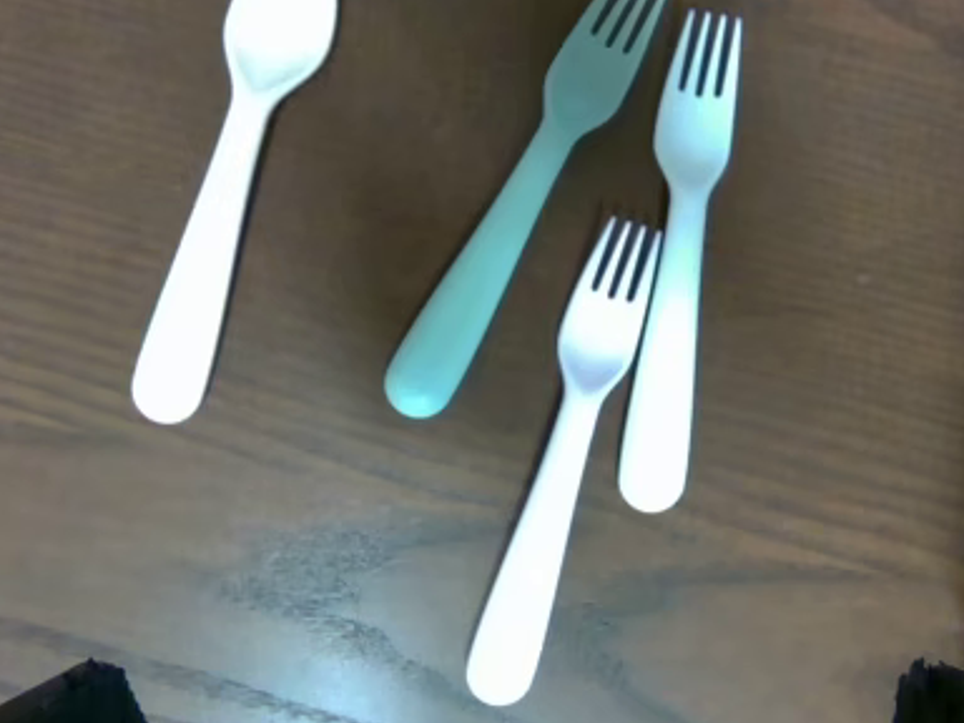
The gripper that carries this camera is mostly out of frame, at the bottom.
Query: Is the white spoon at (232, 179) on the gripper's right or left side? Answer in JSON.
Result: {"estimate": "left"}
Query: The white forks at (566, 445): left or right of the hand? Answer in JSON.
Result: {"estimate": "right"}
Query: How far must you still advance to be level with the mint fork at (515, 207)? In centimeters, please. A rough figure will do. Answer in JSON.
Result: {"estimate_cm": 20}
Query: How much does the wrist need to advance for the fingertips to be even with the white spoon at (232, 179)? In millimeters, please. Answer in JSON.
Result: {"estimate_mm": 196}
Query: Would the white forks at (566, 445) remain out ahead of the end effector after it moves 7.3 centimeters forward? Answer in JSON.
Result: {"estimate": true}
